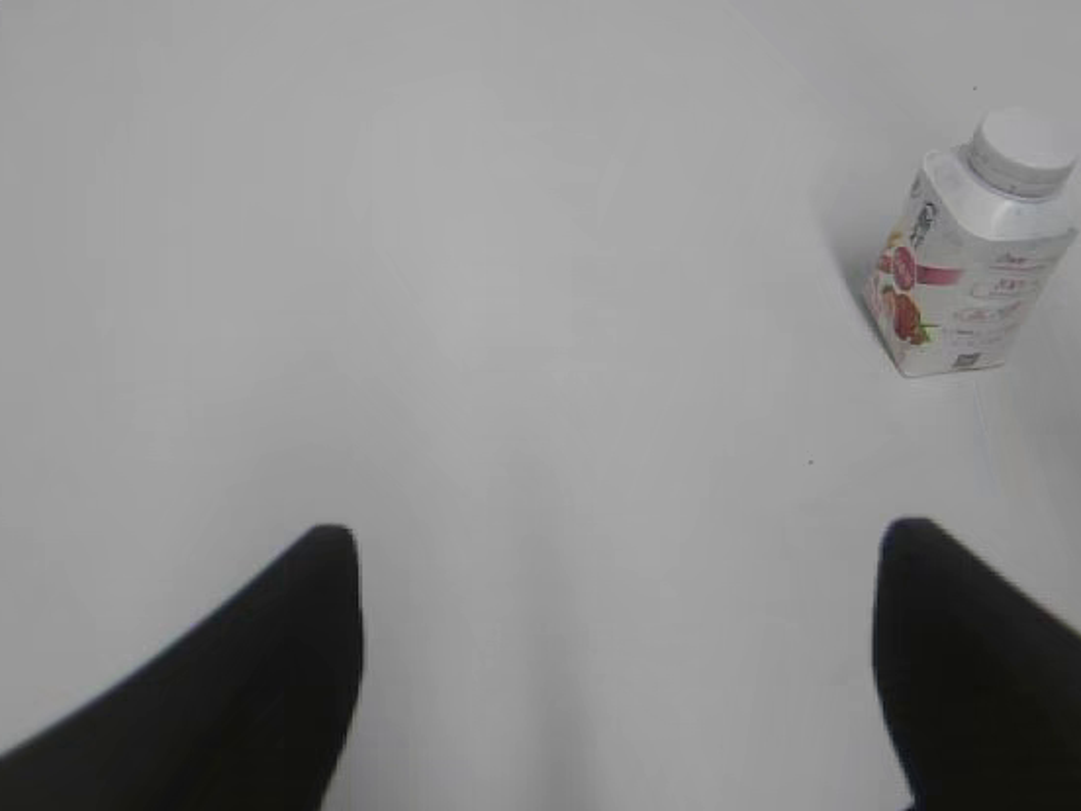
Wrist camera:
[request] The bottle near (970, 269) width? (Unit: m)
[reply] 0.045 meters
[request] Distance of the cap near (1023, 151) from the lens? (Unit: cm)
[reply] 26.4 centimeters
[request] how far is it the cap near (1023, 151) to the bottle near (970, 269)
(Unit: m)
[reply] 0.035 meters
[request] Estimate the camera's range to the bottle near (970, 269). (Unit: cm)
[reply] 27.5 centimeters
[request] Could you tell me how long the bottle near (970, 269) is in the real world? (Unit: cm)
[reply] 8.7 centimeters
